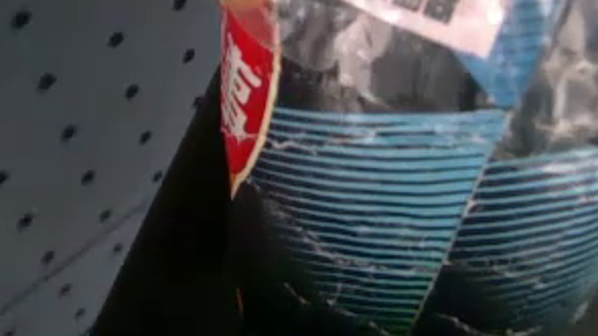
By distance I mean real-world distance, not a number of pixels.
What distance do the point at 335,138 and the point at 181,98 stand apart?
0.617 ft

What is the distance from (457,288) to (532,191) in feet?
0.040

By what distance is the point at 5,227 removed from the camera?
20.9 cm

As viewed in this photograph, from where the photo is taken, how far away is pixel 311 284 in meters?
0.063

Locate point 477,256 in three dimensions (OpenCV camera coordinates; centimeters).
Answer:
(1.5, 0.7, 5.8)

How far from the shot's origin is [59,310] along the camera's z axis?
25.8 cm

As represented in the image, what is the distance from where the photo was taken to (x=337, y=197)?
0.186 feet

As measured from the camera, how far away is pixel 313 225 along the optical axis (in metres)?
0.059

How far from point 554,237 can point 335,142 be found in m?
0.020

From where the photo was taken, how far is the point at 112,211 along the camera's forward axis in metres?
0.246

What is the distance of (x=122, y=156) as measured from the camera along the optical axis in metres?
0.230

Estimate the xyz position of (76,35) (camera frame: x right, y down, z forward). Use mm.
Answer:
(-62, -37, 182)

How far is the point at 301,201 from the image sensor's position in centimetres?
5.8

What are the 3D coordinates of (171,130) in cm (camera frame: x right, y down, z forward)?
(-4.7, -1.4, 24.3)

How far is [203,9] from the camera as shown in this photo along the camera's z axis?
215 mm
